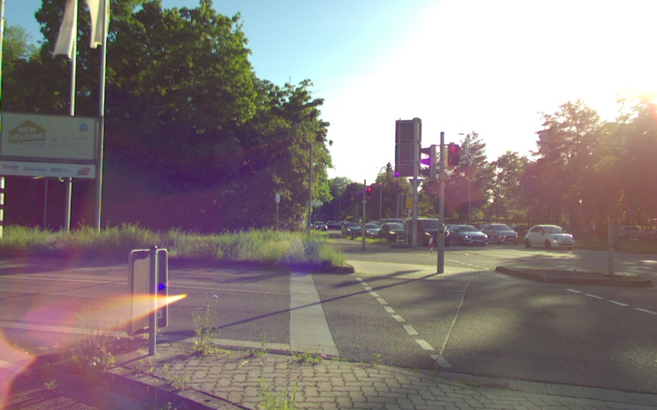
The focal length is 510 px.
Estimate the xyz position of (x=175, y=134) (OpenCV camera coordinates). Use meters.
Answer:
(-11.02, -4.95, 36.25)

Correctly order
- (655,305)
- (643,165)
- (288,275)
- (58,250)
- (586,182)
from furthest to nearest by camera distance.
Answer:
(586,182) > (643,165) > (58,250) > (288,275) > (655,305)

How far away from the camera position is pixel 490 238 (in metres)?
39.1

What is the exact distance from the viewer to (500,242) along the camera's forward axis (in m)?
37.6

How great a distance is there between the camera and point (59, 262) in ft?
48.6

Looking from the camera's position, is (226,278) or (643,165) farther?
(643,165)

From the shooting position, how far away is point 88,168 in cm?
1752

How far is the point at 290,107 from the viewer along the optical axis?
145 feet

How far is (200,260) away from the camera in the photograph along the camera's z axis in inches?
549

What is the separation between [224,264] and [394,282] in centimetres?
477

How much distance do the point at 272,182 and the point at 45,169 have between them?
18.4 m

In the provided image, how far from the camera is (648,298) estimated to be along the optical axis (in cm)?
926

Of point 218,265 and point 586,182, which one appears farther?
point 586,182

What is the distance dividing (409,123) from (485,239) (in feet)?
33.6

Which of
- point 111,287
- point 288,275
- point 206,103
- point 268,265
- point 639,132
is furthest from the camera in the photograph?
point 639,132

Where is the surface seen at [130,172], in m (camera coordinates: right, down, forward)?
(-13.58, -2.19, 34.70)

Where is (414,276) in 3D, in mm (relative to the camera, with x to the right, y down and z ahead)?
(2039, 1667, 12122)

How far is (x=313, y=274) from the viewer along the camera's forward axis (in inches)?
485

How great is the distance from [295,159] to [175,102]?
10196 mm

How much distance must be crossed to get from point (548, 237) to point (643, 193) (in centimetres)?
1960

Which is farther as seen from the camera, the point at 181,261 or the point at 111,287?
the point at 181,261

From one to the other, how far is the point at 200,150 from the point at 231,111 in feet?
11.3

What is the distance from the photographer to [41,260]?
15.2m
